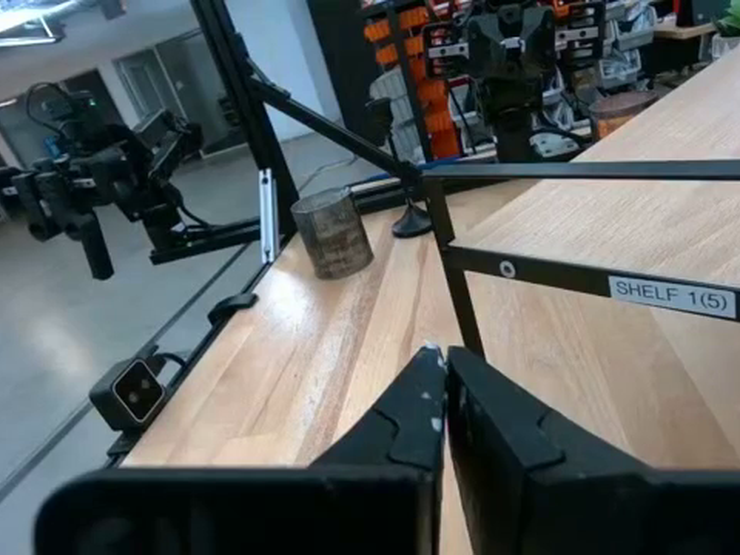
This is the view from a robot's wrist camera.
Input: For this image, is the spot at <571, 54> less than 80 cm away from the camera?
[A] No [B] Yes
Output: B
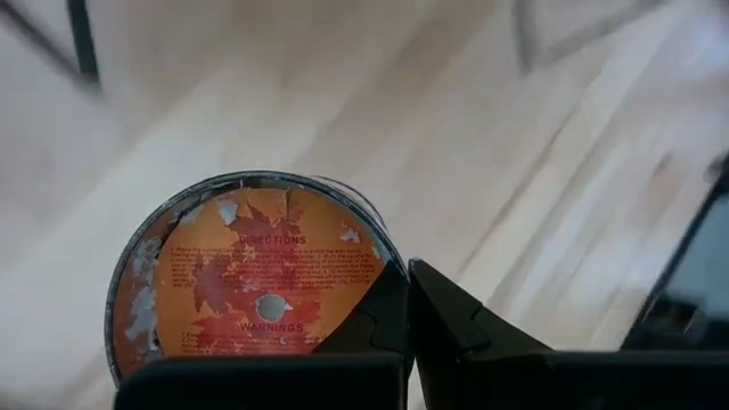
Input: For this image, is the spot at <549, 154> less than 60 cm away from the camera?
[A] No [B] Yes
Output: B
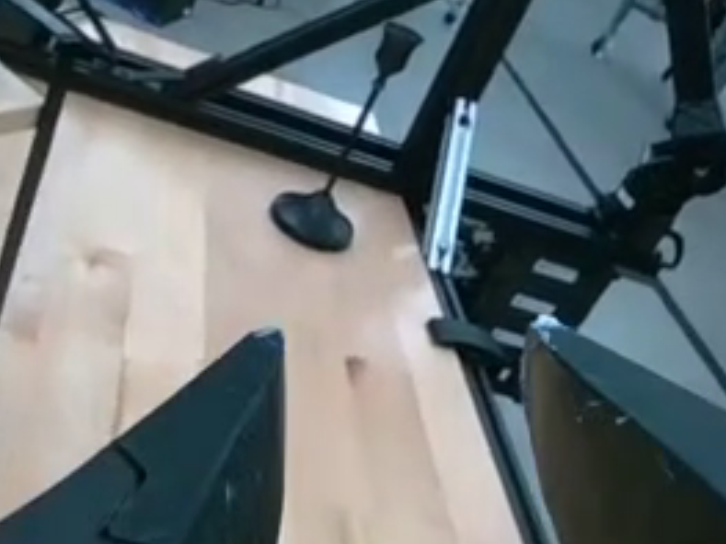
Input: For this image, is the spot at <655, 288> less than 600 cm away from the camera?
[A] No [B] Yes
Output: B
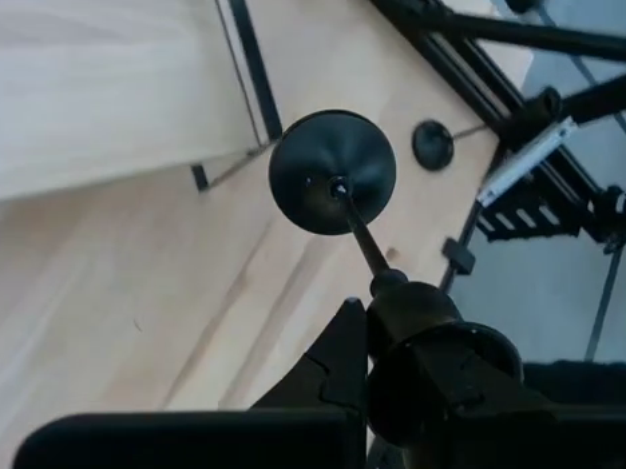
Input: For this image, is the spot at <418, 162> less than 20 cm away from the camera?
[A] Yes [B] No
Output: B
